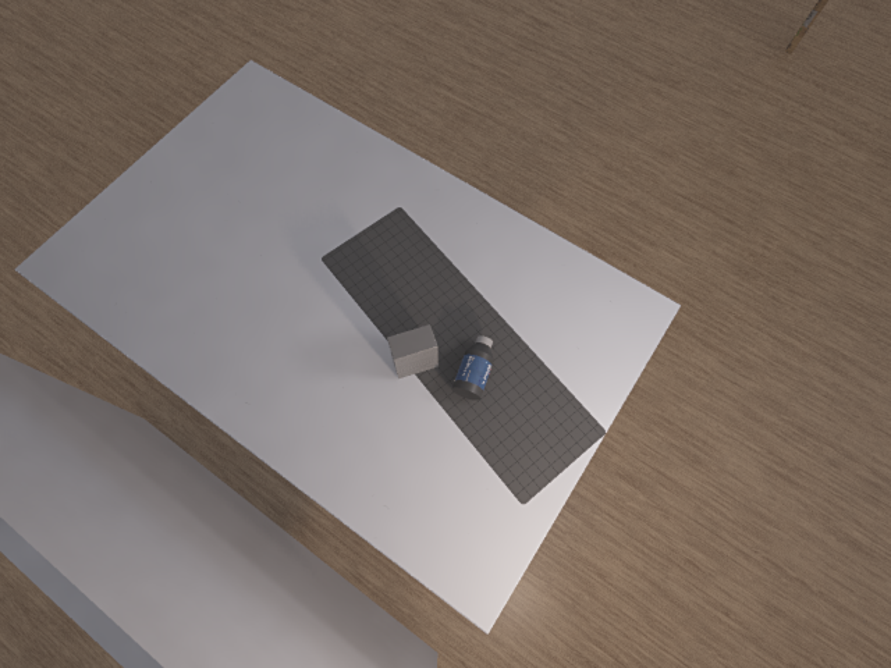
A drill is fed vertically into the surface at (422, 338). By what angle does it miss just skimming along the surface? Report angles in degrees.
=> 90°.
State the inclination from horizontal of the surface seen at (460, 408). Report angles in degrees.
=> 0°.
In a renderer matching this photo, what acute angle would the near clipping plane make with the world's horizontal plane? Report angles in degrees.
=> 22°.
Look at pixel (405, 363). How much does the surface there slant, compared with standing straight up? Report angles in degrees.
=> 1°.
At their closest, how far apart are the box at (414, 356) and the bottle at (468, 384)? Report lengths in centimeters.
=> 4.0 cm.
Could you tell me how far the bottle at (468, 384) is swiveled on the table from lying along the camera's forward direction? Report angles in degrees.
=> 18°.
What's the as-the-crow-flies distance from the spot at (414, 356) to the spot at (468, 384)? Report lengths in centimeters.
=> 10.8 cm.
